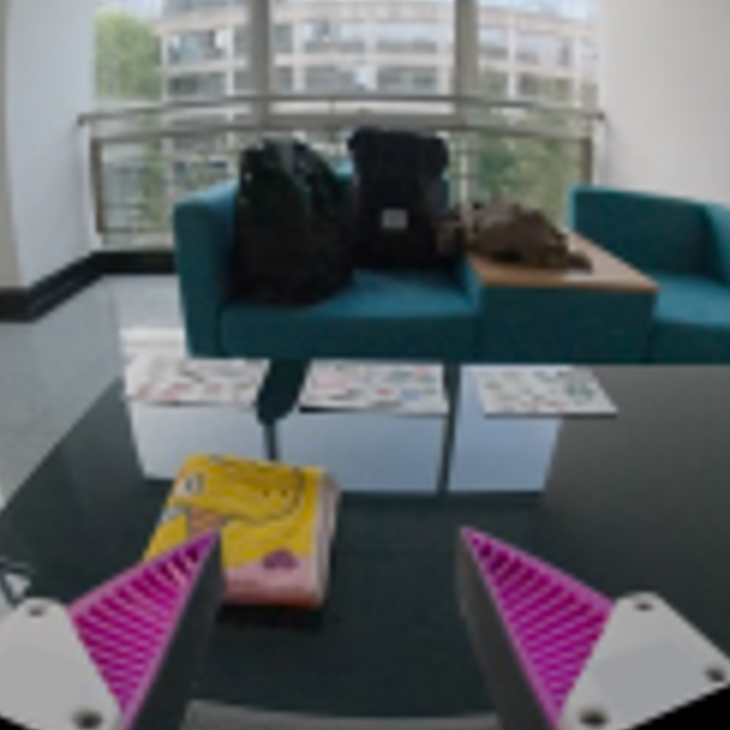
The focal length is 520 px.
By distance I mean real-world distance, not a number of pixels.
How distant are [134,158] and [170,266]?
758 mm

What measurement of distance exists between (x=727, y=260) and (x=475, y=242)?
1.017 m

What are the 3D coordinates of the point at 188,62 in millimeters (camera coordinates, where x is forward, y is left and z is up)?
(2712, 1070, 1860)

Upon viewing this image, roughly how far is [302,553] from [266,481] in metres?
0.107

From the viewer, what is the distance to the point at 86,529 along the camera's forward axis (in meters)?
0.474

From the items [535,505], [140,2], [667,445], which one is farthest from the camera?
[140,2]

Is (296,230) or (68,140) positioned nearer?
(296,230)

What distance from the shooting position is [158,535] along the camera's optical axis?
17.77 inches

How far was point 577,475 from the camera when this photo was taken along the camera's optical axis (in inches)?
22.92

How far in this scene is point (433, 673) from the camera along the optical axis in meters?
0.355

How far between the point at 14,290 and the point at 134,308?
0.731 m

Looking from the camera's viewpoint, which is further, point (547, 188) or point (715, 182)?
point (547, 188)

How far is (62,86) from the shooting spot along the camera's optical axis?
94.71 inches

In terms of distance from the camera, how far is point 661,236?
5.288ft

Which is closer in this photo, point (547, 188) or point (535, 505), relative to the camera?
point (535, 505)

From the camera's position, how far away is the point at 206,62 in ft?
8.908

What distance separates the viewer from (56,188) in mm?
2578

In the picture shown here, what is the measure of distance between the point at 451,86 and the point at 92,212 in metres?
2.413

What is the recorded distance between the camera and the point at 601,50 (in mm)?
2439

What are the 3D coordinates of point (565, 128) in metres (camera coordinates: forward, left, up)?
(2.747, -1.226, 1.389)

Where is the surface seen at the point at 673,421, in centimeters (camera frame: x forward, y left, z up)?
(68.3, -46.2, -9.1)

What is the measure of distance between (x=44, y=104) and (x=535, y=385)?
2965mm

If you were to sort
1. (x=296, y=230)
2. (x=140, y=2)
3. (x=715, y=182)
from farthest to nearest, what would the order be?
(x=140, y=2) > (x=715, y=182) > (x=296, y=230)
